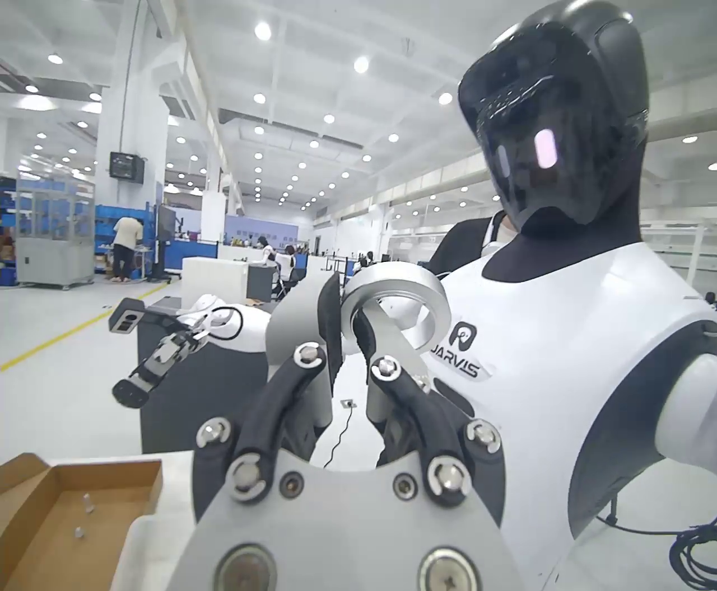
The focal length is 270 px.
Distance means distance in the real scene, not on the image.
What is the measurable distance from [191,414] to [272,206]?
694.2cm

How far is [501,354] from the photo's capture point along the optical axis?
0.248 meters

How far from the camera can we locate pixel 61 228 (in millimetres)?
4197

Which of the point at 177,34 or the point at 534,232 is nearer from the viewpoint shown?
the point at 534,232

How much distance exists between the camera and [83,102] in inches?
184.83

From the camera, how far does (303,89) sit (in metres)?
5.249

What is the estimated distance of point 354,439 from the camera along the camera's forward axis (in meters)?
1.871

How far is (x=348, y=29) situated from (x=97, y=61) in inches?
176.96

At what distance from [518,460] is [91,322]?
14.742 ft

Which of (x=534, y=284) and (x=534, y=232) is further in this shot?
(x=534, y=232)

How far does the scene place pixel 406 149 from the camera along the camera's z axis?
269.10 inches

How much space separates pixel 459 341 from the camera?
0.955ft

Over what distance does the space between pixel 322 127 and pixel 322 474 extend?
756.3 cm

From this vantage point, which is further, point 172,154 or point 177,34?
point 172,154

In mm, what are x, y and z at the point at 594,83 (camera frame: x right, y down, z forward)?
(214, -190, 209)

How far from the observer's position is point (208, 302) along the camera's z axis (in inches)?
23.38

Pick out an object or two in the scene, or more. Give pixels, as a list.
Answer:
- large silver metal ring (392, 280)

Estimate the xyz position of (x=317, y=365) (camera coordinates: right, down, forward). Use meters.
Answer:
(-0.010, 0.021, 0.084)
